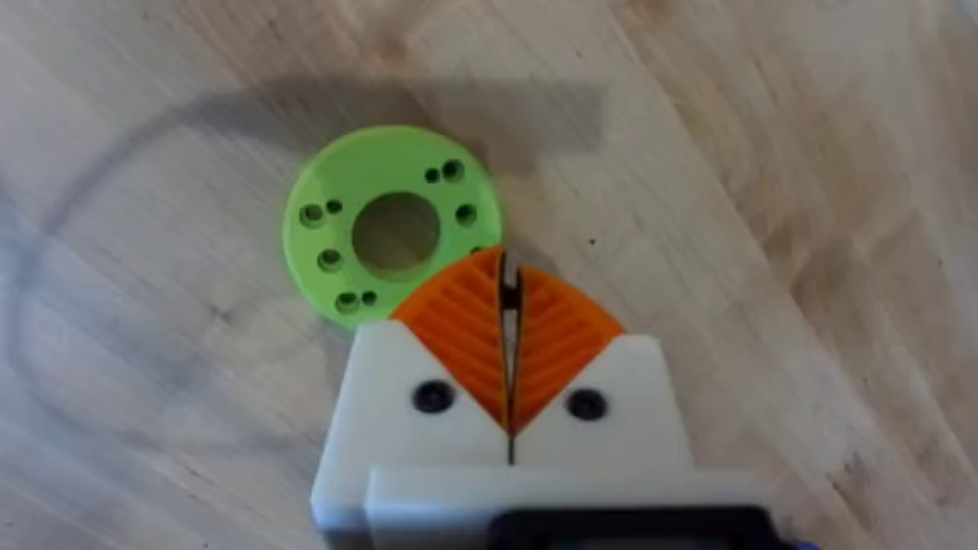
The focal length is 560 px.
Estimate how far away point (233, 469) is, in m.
0.251
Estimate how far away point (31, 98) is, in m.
0.194
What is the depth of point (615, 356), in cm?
16.1
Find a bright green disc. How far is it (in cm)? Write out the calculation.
Location: (382, 161)
Edge pixels: (292, 273), (472, 155)
Span in pixels = √((472 − 292)² + (273 − 155)²) = 215 px
Physical span ≈ 8.4 cm
Depth = focal length × physical span / span in pixels = 560 × 8.4 / 215 = 21.9 cm
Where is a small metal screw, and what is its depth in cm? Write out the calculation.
Location: (433, 397)
Edge pixels: (413, 397), (453, 397)
Span in pixels = 453 − 413 = 40 px
Physical span ≈ 1.0 cm
Depth = focal length × physical span / span in pixels = 560 × 1.0 / 40 = 14.0 cm
